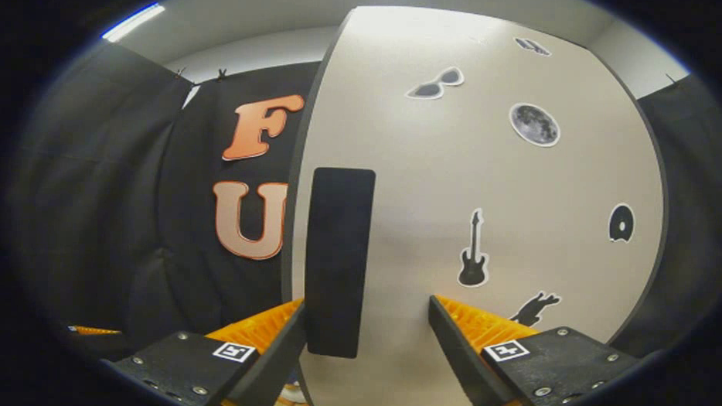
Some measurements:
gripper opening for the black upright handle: 3.3 centimeters
